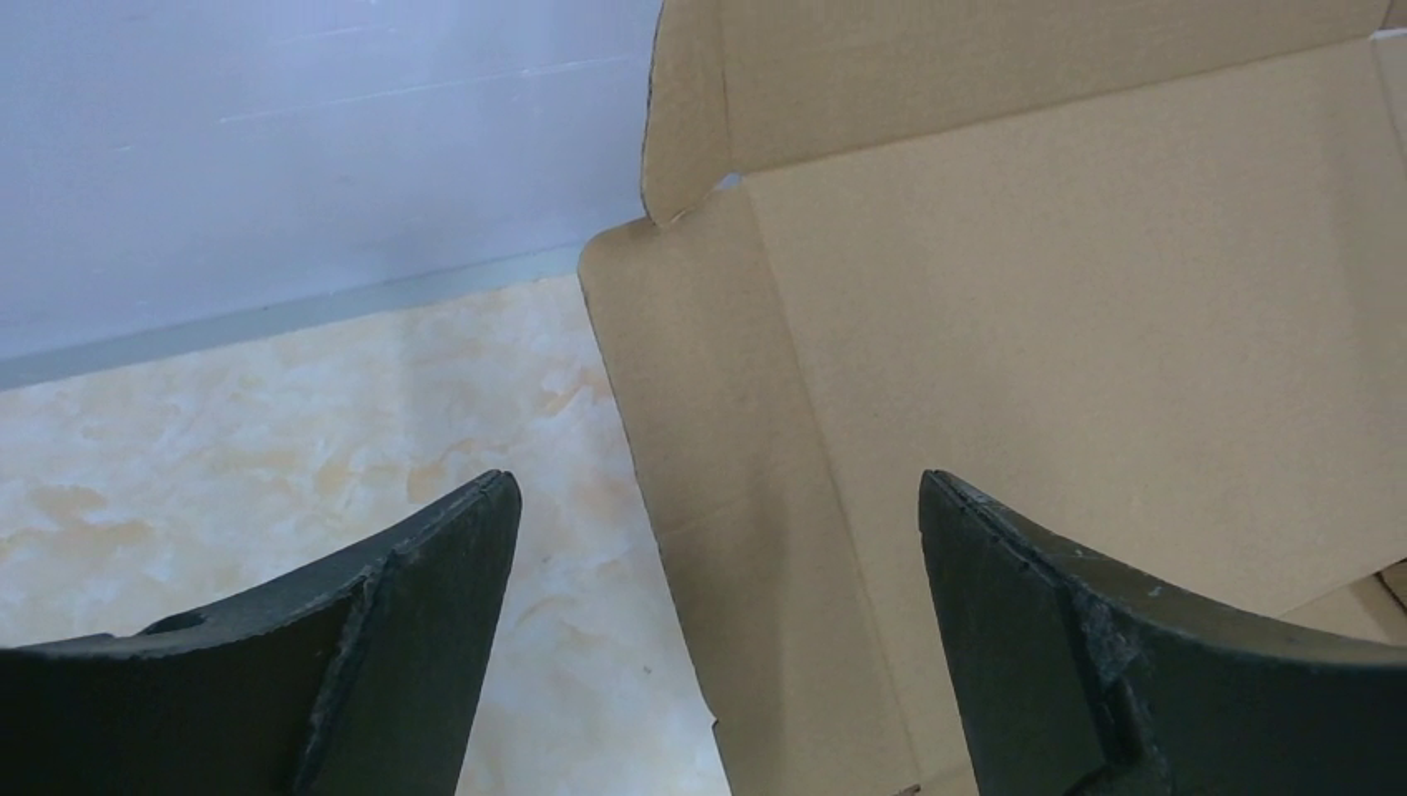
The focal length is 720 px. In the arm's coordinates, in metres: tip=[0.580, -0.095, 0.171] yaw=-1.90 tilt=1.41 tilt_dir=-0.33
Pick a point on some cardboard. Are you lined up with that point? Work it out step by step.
Cardboard: at (1057, 299)
Going straight down, the gripper lands at: (709, 540)
Error right in the image ≈ 0.108 m
Error up in the image ≈ 0.081 m
Image right, in the arm's axes = (cos(yaw), sin(yaw)) = (cos(-1.90), sin(-1.90)) = (-0.323, -0.946)
Image up, in the arm's axes = (-sin(yaw), cos(yaw)) = (0.946, -0.323)
Move = error right × image right + error up × image up = 0.108 × (-0.323, -0.946) + 0.081 × (0.946, -0.323) = (0.042, -0.128) m
Goal = tip + move = (0.580, -0.095) + (0.042, -0.128) = (0.622, -0.223) m
Length of the move = √(0.042² + (-0.128)²) = 0.135 m
Lined up (within 0.02 m)? 0.135 ≥ 0.02, so no
